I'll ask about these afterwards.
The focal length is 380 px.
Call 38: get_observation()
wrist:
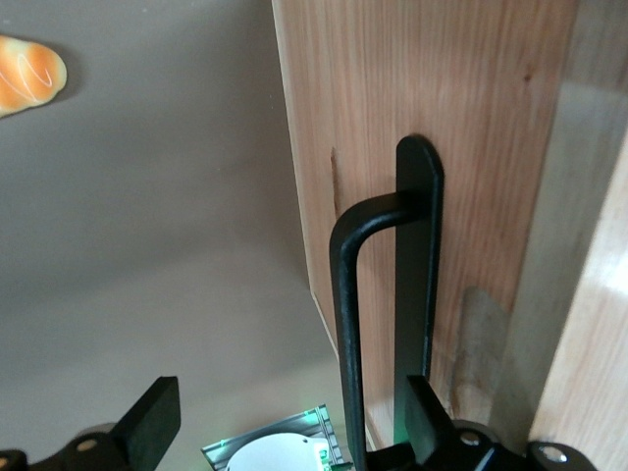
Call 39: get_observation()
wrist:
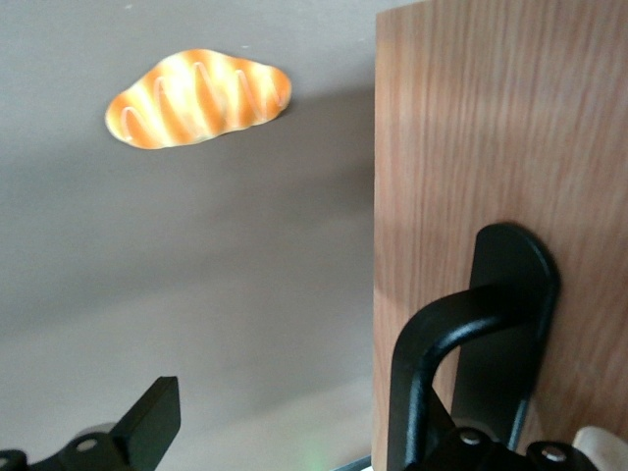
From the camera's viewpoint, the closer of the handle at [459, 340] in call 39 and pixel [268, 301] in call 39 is the handle at [459, 340] in call 39.
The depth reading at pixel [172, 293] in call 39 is 36.2 cm.
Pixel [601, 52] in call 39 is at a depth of 8.9 cm.
